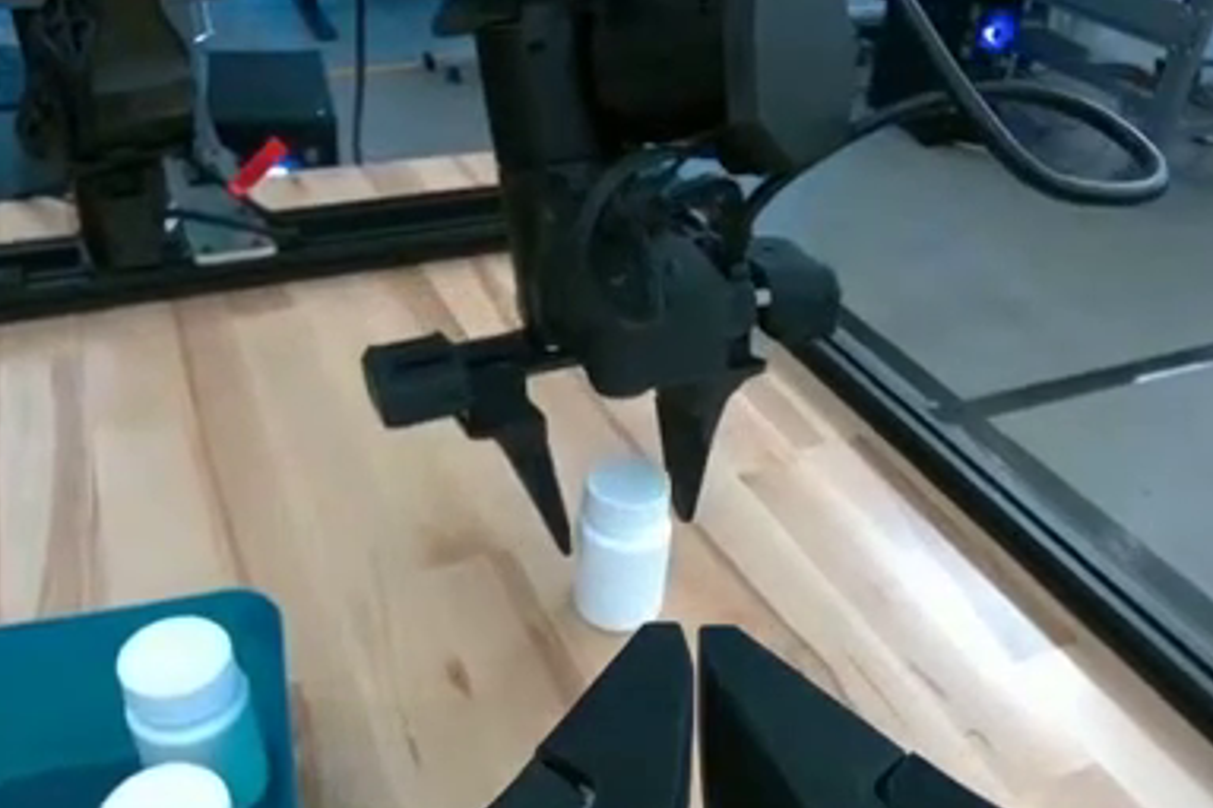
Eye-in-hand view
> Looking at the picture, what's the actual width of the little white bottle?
Approx. 0.038 m
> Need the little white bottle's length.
Approx. 0.079 m
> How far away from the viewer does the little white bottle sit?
Approx. 0.426 m
